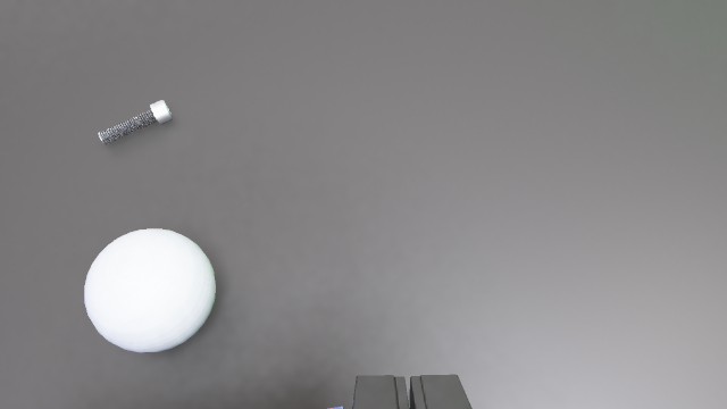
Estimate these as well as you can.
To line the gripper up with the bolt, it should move 10.1 cm to the left and 3.2 cm up.
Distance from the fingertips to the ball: 8.9 cm.
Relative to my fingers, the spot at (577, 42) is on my right.
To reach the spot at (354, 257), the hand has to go left.
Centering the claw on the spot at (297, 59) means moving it 3.7 cm to the left and 5.6 cm up.
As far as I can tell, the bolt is 23.0 cm from the camera.
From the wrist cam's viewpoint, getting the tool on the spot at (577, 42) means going up.
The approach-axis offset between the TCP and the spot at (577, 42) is 16.6 cm.
